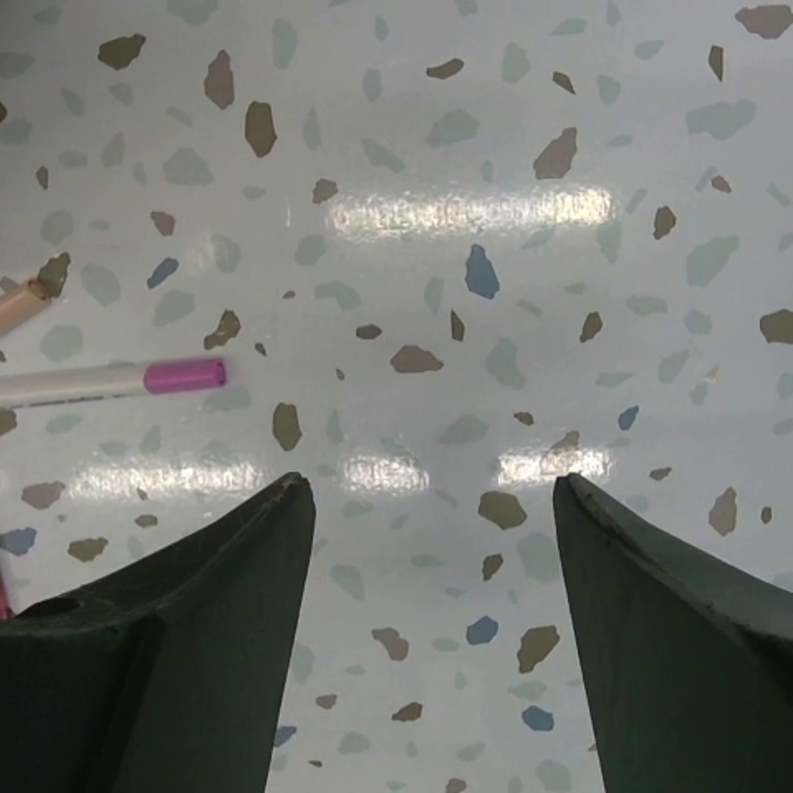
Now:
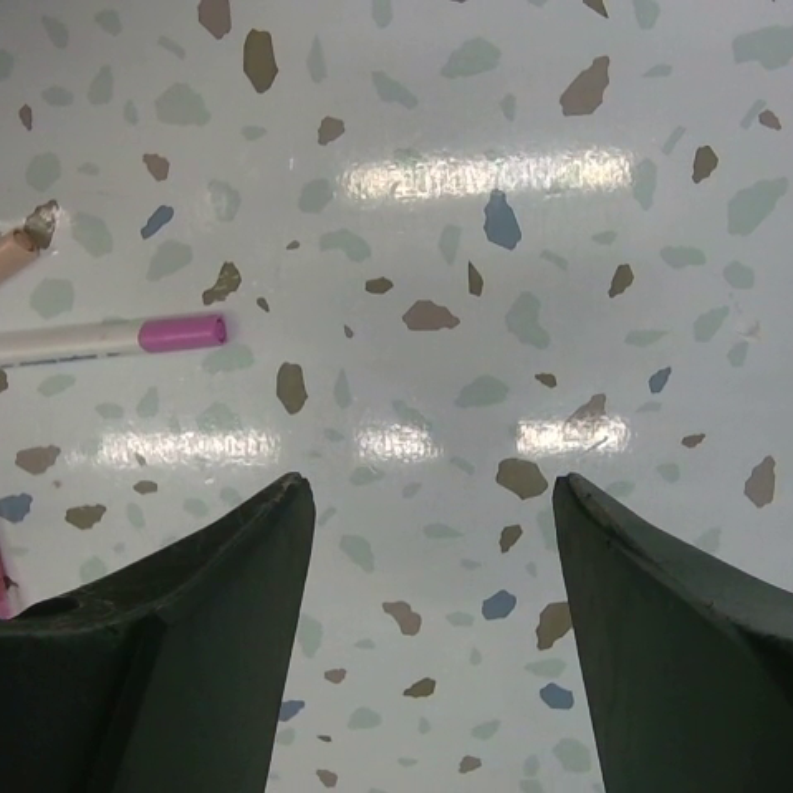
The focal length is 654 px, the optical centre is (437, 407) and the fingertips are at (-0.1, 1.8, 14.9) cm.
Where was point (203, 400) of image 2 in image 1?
[203, 438]
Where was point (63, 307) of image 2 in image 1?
[72, 351]
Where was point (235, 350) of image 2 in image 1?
[234, 391]
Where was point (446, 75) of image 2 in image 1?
[429, 143]
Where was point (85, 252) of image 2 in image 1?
[94, 300]
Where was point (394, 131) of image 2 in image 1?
[383, 192]
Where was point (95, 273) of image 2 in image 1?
[103, 320]
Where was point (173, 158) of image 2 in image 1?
[178, 215]
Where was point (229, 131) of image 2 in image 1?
[231, 191]
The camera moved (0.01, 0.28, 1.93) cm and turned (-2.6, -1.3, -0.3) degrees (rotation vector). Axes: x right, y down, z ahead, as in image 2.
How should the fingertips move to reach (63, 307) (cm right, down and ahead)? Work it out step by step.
Same point in image 1: (72, 351)
Lens distortion: small
With the camera's turn undone = (72, 351) rotated by (2.6, 1.3, 0.3) degrees = (90, 320)
Shift in x = 90 - 63 = 27 px
Pixels from centre = 90 - 437 = -347 px
Depth = (focal length * move right - pixels from centre * move ahead) / shift = (654 * 0.01 - (-347) * 1.93) / 27 = (6.54 - (-669.71)) / 27 = 676.25 / 27 = 25.0 cm
Right of the camera ~ -14.4 cm
Down from the camera ~ -3.9 cm
Offset = (right, down, depth) - fingertips = (-14.4, -3.9, 25.0) - (-0.1, 1.8, 14.9) = (-14.3, -5.7, 10.1) cm
Is that point where the fingertips would close? no
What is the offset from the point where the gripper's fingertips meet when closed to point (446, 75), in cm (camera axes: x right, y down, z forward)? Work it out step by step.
Same point in image 1: (429, 143)
Lens distortion: small
With the camera's turn undone = (429, 143) rotated by (2.6, 1.3, 0.3) degrees = (445, 108)
Shift in y = 108 - 75 = 33 px
Pixels from centre = 108 - 407 = -299 px
Depth = (focal length * move down - pixels from centre * move ahead) / shift = (654 * 0.28 - (-299) * 1.93) / 33 = (183.12 - (-577.07)) / 33 = 760.19 / 33 = 23.0 cm
Right of the camera = (x - centre x) * depth / focal length = (446 - 437) * 23.0 / 654 = 0.3 cm
Down from the camera = (y - centre y) * depth / focal length = (75 - 407) * 23.0 / 654 = -11.7 cm
Offset = (right, down, depth) - fingertips = (0.3, -11.7, 23.0) - (-0.1, 1.8, 14.9) = (0.4, -13.5, 8.1) cm
Is that point where the fingertips would close? no
